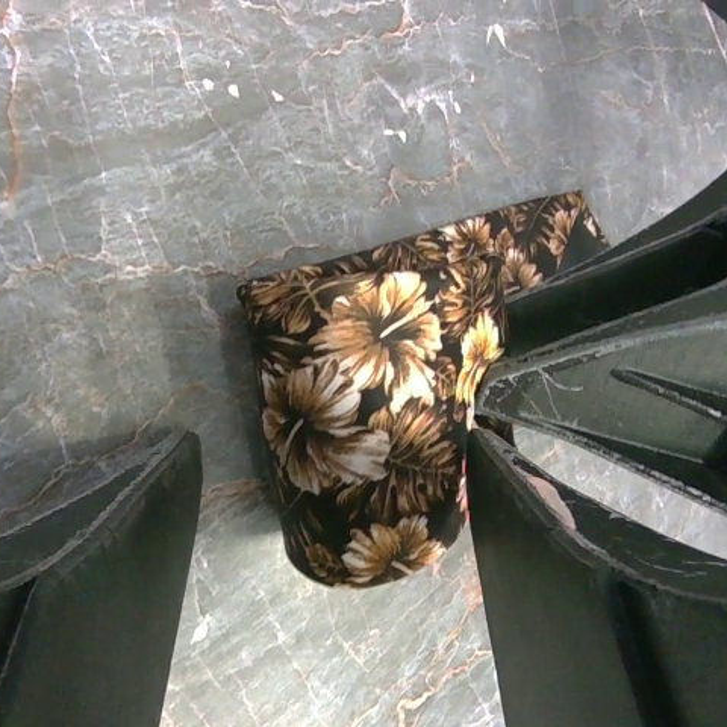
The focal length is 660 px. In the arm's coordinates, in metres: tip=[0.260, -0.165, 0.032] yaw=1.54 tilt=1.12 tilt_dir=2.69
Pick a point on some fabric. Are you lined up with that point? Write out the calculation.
Fabric: at (379, 321)
Going straight down, the gripper lands at: (330, 447)
Gap right in the image ≈ -0.007 m, ignoring height (the point only appears right of the landing spot because of the viewpoint)
Gap up in the image ≈ 0.025 m
Image right, in the arm's axes = (cos(yaw), sin(yaw)) = (cos(1.54), sin(1.54)) = (0.031, 1.000)
Image up, in the arm's axes = (-sin(yaw), cos(yaw)) = (-1.000, 0.031)
Move = gap right × image right + gap up × image up = -0.007 × (0.031, 1.000) + 0.025 × (-1.000, 0.031) = (-0.025, -0.006) m
New position = tip + move = (0.260, -0.165) + (-0.025, -0.006) = (0.235, -0.171) m
Distance to move = √((-0.025)² + (-0.006)²) = 0.026 m
Lined up (within 0.02 m)? 0.026 ≥ 0.02, so no
